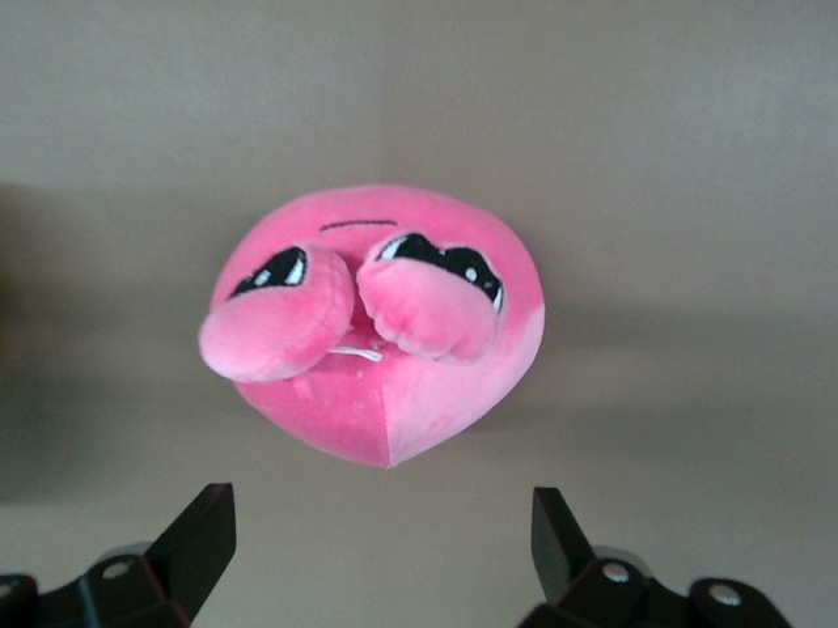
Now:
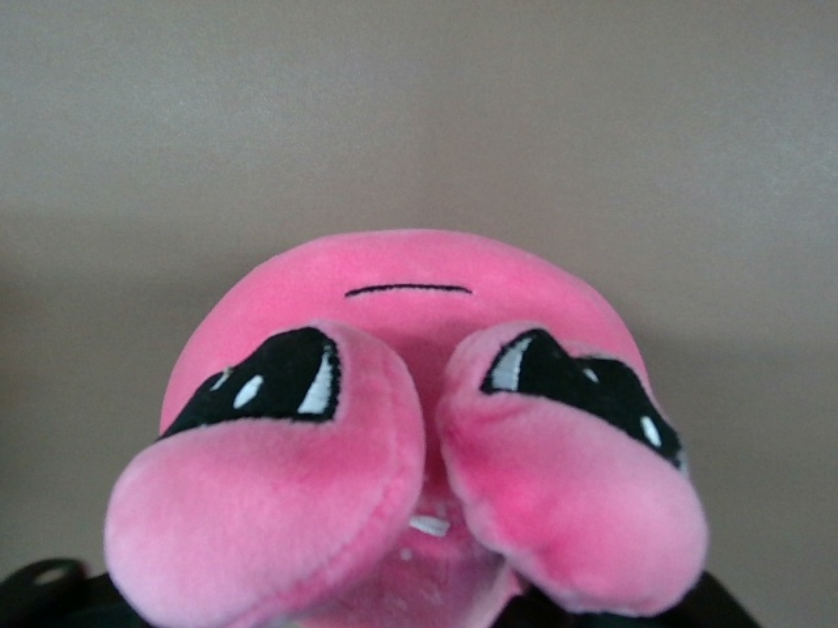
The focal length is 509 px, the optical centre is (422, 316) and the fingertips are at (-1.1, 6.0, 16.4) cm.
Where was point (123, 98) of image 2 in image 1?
[158, 98]
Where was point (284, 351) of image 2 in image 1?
[280, 258]
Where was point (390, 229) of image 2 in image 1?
[350, 186]
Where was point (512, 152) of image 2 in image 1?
[446, 121]
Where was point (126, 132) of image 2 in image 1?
[162, 123]
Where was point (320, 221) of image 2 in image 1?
[308, 181]
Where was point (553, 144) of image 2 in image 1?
[475, 113]
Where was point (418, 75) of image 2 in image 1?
[373, 66]
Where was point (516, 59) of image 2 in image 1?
[444, 50]
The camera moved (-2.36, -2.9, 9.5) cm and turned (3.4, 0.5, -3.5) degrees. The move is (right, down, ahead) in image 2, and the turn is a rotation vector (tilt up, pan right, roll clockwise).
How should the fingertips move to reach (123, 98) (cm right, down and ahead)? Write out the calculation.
Same point in image 1: (158, 98)
Lens distortion: small
Corrected for the turn = (158, 98) rotated by (-3.4, -0.5, 3.5) degrees = (171, 117)
Disparity in x = 171 - 123 = 48 px
Pixels from centre = 171 - 422 = -251 px
Depth = (focal length · move right - pixels from centre · move ahead) / disparity = (509 · (-2.36) - (-251) · 9.5) / 48 = (-1201.24 - (-2384.5)) / 48 = 1183.26 / 48 = 24.7 cm
Right of the camera ≈ -14.7 cm
Down from the camera ≈ -10.7 cm
Offset = (right, down, depth) - fingertips = (-14.7, -10.7, 24.7) - (-1.1, 6.0, 16.4) = (-13.6, -16.7, 8.3) cm
Would the fingertips close on that exact spot? no
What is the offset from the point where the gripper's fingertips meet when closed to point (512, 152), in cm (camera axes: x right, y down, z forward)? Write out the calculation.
Same point in image 1: (446, 121)
Lens distortion: small
Corrected for the turn = (446, 121) rotated by (-3.4, -0.5, 3.5) degrees = (452, 157)
Disparity in x = 452 - 512 = -60 px
Pixels from centre = 452 - 422 = 30 px
Depth = (focal length · move right - pixels from centre · move ahead) / disparity = (509 · (-2.36) - 30 · 9.5) / (-60) = (-1201.24 - 285) / (-60) = -1486.24 / (-60) = 24.8 cm
Right of the camera = (x - centre x) · depth / focal length = (512 - 422) · 24.8 / 509 = 4.4 cm
Down from the camera = (y - centre y) · depth / focal length = (152 - 316) · 24.8 / 509 = -8.0 cm
Offset = (right, down, depth) - fingertips = (4.4, -8.0, 24.8) - (-1.1, 6.0, 16.4) = (5.5, -14.0, 8.4) cm
Would the fingertips close on that exact spot? no
